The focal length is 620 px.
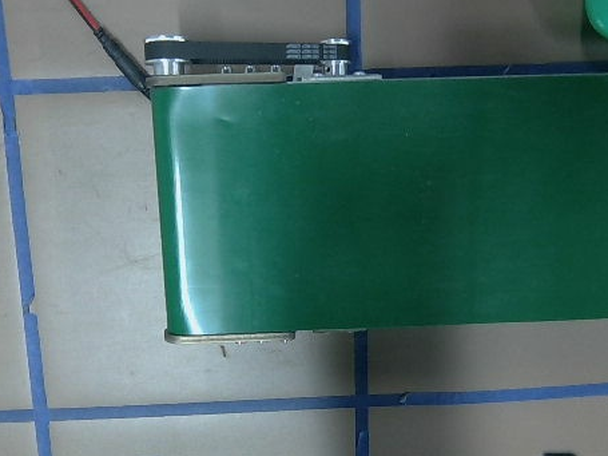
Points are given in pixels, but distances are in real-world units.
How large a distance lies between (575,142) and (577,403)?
21.8 centimetres

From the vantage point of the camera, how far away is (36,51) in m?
0.42

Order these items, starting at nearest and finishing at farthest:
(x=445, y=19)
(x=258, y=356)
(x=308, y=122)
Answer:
(x=308, y=122), (x=445, y=19), (x=258, y=356)

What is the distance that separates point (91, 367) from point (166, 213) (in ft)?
0.53

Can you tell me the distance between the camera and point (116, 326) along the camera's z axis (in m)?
0.45

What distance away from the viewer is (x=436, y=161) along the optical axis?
370 mm

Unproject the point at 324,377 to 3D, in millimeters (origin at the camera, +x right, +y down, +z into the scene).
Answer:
(15, 113, 465)

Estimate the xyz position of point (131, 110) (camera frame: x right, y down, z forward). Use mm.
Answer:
(-119, -81, 428)

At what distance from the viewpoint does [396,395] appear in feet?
1.54

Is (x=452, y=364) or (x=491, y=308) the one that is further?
(x=452, y=364)

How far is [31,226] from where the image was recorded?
1.439ft

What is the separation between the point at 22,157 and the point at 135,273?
11.2 centimetres

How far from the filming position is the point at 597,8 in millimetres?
403

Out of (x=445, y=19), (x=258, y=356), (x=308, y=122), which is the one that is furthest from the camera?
(x=258, y=356)

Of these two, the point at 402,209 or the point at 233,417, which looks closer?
the point at 402,209

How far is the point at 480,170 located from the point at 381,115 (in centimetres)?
6.9

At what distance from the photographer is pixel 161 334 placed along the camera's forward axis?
0.46m

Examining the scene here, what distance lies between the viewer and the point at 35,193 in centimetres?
43.5

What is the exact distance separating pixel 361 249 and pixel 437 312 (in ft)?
0.20

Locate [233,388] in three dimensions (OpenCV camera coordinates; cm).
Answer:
(-5.4, 12.1, 46.4)

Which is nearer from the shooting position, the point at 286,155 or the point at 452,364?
the point at 286,155

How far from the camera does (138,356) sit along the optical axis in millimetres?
457

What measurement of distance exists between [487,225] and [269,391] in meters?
0.21
